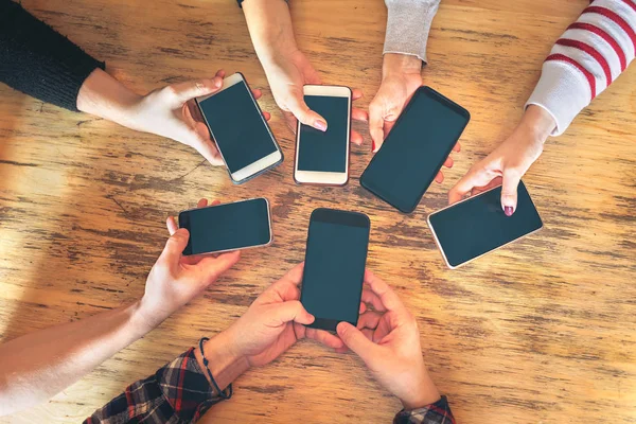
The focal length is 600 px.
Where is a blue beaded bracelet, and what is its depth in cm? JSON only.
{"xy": [206, 361], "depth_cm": 70.4}
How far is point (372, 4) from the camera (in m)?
0.796
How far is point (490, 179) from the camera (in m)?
0.738
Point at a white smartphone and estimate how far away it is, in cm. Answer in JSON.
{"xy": [240, 129], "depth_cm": 75.2}
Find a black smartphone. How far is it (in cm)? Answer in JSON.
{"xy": [414, 149], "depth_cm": 74.5}
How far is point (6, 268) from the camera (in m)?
0.761
